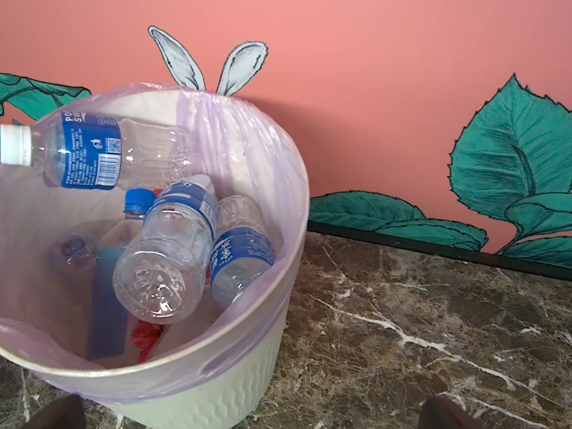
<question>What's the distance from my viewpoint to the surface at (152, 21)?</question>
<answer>45.2 cm</answer>
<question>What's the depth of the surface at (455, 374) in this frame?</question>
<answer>48.4 cm</answer>
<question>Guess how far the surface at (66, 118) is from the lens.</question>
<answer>27.5 cm</answer>
